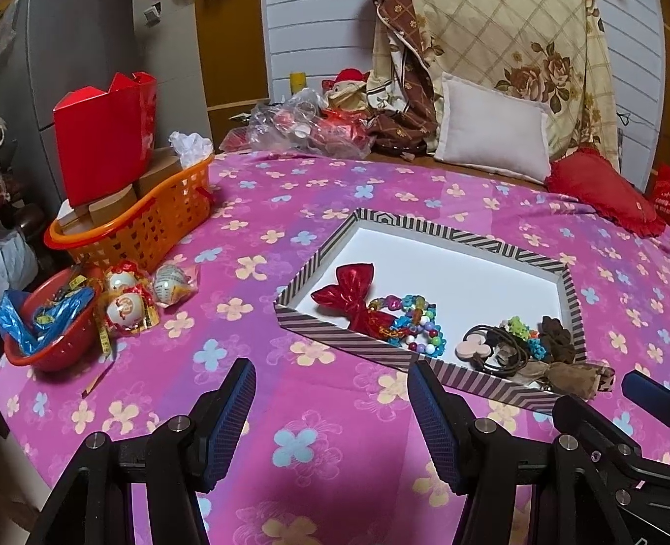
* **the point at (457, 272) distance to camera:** 38.3 cm
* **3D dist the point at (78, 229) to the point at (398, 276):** 46.9 cm
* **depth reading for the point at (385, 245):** 43.4 cm
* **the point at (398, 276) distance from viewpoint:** 38.0 cm
